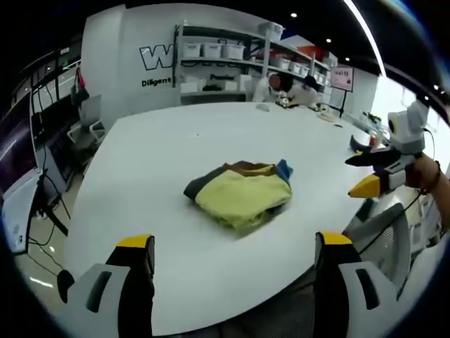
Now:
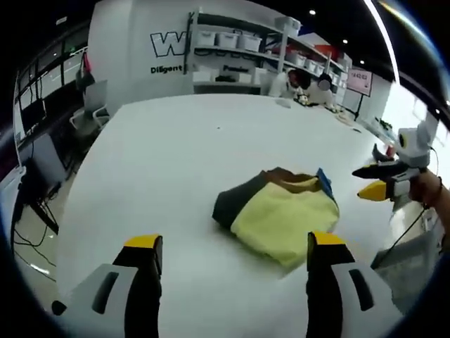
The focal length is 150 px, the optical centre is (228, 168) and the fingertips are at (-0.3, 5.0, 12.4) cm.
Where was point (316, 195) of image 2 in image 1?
[269, 178]
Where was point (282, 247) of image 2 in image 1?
[230, 211]
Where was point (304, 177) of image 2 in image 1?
[262, 166]
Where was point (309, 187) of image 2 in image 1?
[263, 172]
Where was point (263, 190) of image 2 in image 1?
[221, 175]
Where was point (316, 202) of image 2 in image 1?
[269, 183]
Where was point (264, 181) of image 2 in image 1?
[224, 169]
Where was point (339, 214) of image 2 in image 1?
[291, 192]
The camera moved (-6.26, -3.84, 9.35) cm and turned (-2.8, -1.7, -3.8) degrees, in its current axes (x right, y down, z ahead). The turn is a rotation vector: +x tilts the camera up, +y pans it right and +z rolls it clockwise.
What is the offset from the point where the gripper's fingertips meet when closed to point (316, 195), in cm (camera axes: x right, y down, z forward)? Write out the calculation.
In image 1: (269, 178)
Lens distortion: too large to triangulate
Depth: about 25.0 cm
Right of the camera: about 16.9 cm
Down from the camera: about 5.2 cm
Offset = (right, down, depth) - fingertips = (16.9, 5.2, 25.0) - (-0.3, 5.0, 12.4) = (17.2, 0.2, 12.6) cm
Would closing now pinch that exact spot? no
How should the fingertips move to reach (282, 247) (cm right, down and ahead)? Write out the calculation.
In image 1: (230, 211)
Lens distortion: too large to triangulate
Depth: about 16.5 cm
Right of the camera: about 7.0 cm
Down from the camera: about 10.2 cm
Offset = (right, down, depth) - fingertips = (7.0, 10.2, 16.5) - (-0.3, 5.0, 12.4) = (7.3, 5.2, 4.1) cm
Would closing now pinch that exact spot? no
